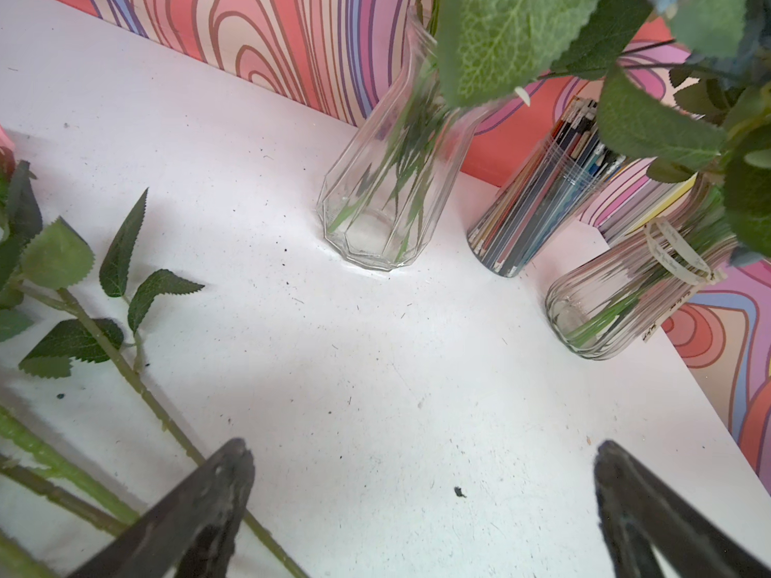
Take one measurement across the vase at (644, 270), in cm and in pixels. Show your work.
Actual span ≈ 8.3 cm
Edge pixels: (623, 241), (674, 311)
Span in pixels = √((674 - 623)² + (311 - 241)²) = 87 px
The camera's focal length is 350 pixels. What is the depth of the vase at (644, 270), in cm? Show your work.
Distance = focal length × actual span / span in pixels = 350 × 8.3 / 87 = 33.4 cm
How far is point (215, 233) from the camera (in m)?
0.268
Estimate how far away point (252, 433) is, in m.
0.201
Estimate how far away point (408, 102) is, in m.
0.247
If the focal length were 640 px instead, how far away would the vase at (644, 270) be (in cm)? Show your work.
Distance = focal length × actual span / span in pixels = 640 × 8.3 / 87 = 61.1 cm
